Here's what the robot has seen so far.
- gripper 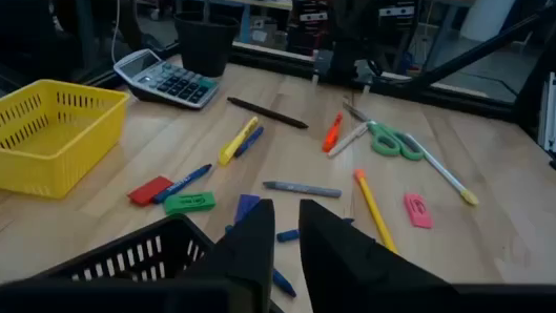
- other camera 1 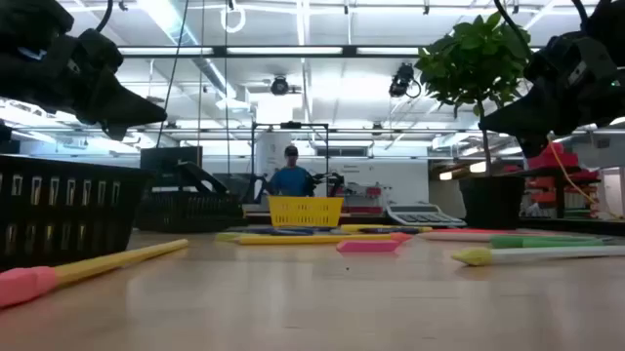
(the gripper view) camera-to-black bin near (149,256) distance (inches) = 9.2
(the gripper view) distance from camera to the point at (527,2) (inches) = 192.0
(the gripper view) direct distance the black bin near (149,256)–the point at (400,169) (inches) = 13.7
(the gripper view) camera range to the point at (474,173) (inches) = 19.4
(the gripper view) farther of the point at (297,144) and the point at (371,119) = point at (371,119)
